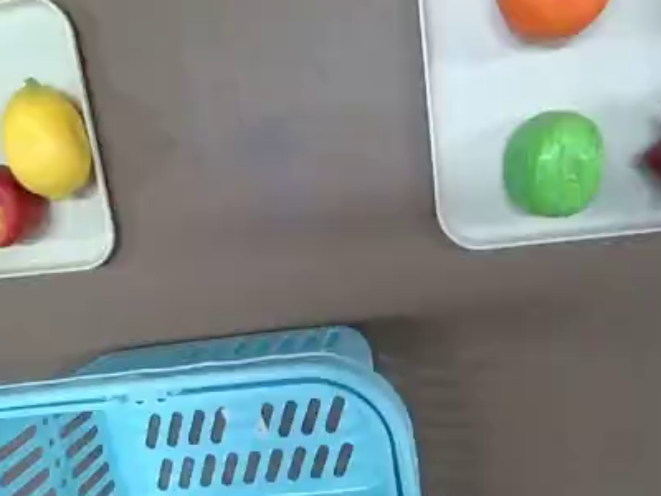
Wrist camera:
Question: To drag the lemon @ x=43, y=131 across to the light blue basket @ x=260, y=453, does it go up or down in the image?
Answer: Down

Question: The lemon is where the light blue basket @ x=260, y=453 has to end up. Which way does it move, left or right?
Answer: Left

Question: Can you confirm whether the lemon is narrower than 30 mm?
Answer: No

